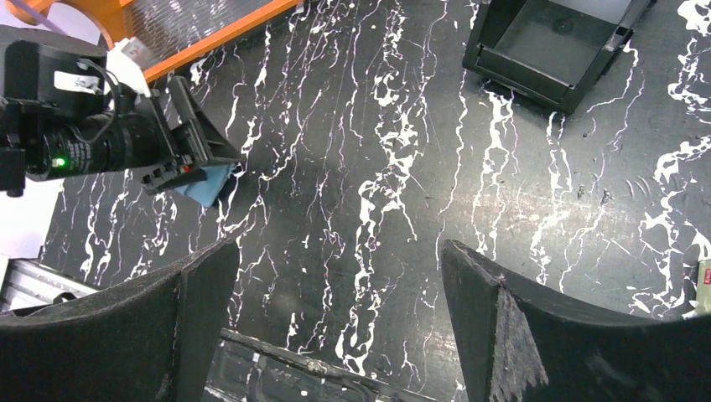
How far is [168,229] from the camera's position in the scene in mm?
528

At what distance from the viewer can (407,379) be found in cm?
37.9

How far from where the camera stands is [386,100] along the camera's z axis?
0.436 m

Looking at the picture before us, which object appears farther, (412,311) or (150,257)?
(150,257)

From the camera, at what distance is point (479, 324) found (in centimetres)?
10.5

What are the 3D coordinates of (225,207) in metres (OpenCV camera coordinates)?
(-0.178, 0.003, 0.497)

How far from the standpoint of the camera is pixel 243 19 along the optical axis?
50.8cm

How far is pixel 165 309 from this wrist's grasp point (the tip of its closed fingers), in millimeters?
71

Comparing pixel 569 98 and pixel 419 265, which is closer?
pixel 569 98

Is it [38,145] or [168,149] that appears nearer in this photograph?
[38,145]

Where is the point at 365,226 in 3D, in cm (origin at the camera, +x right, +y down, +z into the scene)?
(1.1, 2.5, 42.1)

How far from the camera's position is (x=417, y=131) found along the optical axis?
41.5 cm

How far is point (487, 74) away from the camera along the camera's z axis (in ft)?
1.216

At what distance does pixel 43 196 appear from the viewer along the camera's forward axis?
646 mm

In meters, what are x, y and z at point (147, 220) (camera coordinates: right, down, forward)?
(-0.314, 0.024, 0.546)

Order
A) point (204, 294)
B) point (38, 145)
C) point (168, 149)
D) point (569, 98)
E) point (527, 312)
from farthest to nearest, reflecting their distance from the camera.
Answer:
point (168, 149)
point (569, 98)
point (38, 145)
point (204, 294)
point (527, 312)

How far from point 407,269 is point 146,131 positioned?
0.307m

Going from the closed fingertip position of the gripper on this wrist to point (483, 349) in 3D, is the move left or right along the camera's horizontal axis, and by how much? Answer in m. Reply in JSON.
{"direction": "right", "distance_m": 0.044}

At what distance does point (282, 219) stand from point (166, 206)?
203mm

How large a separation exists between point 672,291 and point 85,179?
2.638ft

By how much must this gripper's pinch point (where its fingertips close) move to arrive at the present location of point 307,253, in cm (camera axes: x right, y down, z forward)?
(-5.1, 4.1, 29.2)

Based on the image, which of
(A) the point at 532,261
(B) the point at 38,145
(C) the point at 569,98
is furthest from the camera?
(A) the point at 532,261

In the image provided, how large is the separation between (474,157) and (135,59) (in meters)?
0.385

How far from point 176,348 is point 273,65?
1.558ft

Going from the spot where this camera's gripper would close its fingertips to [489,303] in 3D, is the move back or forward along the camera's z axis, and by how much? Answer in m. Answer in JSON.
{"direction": "back", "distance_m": 0.053}

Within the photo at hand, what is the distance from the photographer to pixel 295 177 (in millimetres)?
465

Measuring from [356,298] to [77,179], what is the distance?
54.5cm
